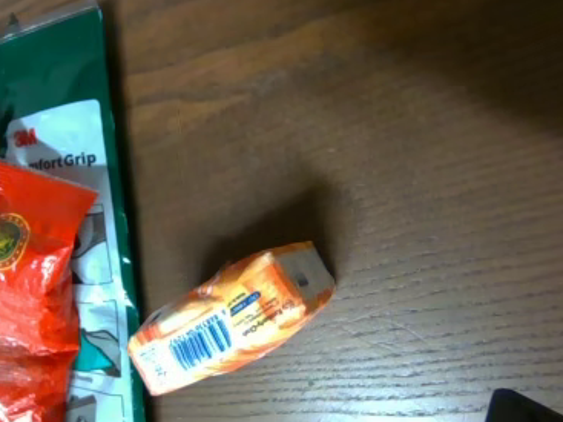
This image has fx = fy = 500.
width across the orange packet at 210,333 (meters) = 0.03
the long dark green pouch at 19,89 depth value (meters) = 0.25
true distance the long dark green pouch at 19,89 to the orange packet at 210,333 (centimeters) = 17
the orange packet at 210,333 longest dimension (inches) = 3
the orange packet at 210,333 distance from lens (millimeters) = 178
